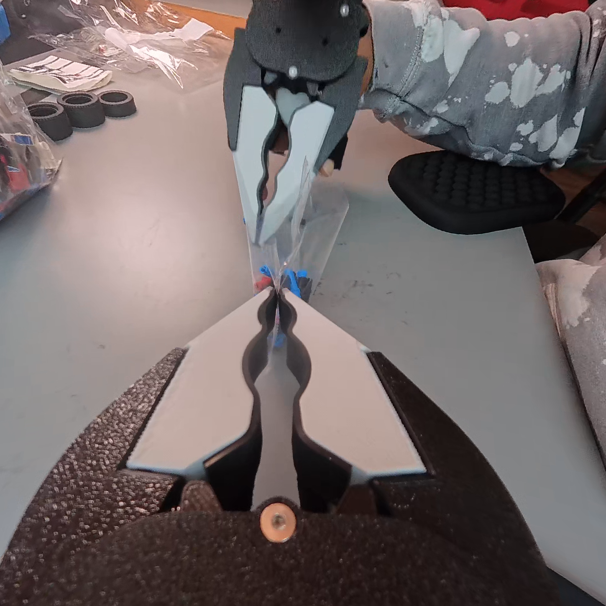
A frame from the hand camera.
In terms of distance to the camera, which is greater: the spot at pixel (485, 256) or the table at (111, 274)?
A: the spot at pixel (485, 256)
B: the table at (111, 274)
A
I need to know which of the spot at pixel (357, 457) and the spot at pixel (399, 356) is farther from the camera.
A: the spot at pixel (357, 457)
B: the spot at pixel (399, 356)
B
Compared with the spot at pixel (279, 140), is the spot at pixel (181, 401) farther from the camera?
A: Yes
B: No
B
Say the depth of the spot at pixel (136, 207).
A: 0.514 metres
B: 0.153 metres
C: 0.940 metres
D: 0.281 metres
D
